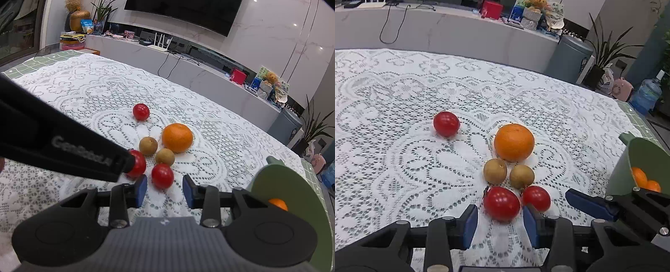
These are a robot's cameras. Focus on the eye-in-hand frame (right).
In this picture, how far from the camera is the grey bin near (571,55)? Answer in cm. 134.9 cm
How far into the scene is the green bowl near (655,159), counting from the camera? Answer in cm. 27.4 cm
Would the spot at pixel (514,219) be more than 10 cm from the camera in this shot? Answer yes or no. yes
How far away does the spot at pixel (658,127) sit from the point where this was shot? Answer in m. 1.996 m
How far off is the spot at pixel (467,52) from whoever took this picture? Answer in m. 1.429 m
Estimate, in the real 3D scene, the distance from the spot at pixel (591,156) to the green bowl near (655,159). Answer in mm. 112 mm
